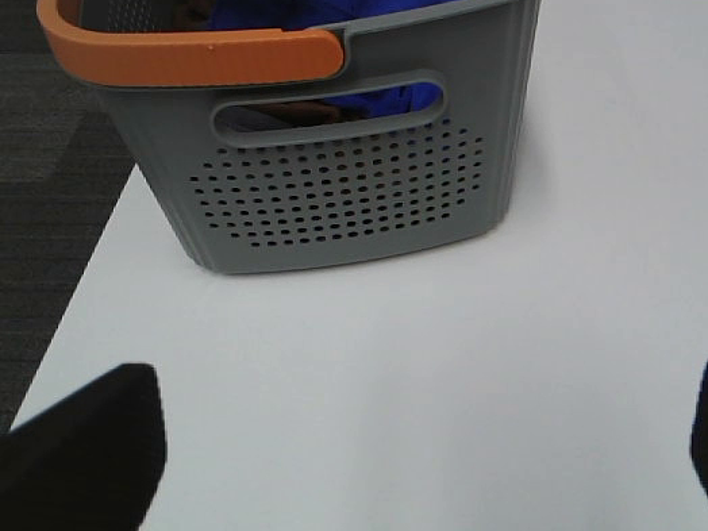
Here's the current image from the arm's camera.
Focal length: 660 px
Give me the side offset to the orange handle at 177,53, measured from the fingertips. Give it in mm. No need to be exact.
left 111

In the direction the gripper is pointing, how far off is the orange handle at 177,53, in mm? No need to be exact. Digits only.
214

I need to line up with the grey perforated basket at 338,191. How far sideways, in mm? No need to be exact.
left 51

Tell me the along-axis distance from the gripper's tips to the grey perforated basket at 338,191. Give it in mm. No need to be exact. Digits only.
281

